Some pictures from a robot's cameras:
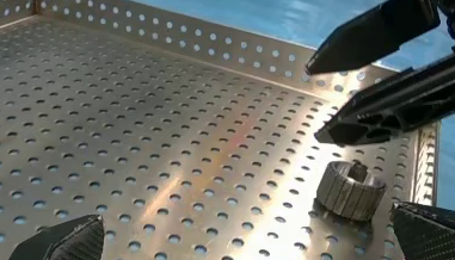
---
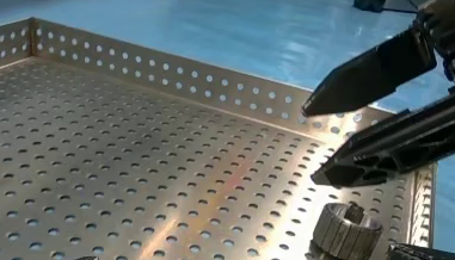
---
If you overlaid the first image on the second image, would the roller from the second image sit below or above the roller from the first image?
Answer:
below
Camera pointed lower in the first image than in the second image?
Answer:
yes
